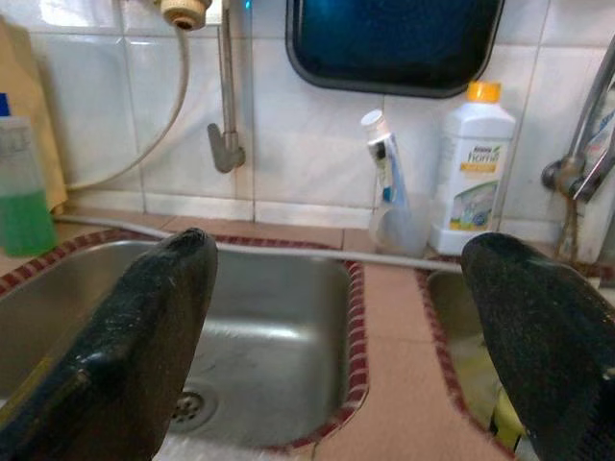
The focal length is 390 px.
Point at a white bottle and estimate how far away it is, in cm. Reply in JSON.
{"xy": [479, 129], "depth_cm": 47.2}
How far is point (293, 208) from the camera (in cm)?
62.3
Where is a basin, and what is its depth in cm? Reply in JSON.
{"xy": [276, 378], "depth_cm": 53.3}
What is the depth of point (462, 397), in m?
0.307
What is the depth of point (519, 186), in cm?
56.2
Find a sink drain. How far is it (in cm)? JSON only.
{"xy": [197, 403], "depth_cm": 49.4}
